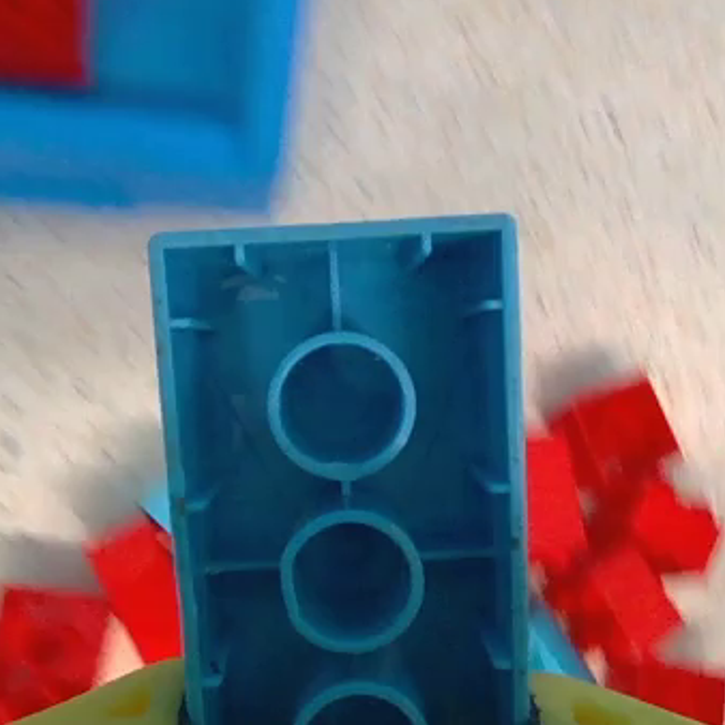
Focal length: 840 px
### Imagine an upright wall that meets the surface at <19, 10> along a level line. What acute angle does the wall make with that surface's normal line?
~8°.

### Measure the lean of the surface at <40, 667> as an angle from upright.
~89°.

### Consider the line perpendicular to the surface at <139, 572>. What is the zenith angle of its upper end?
~3°.

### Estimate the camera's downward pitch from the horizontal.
~69°.

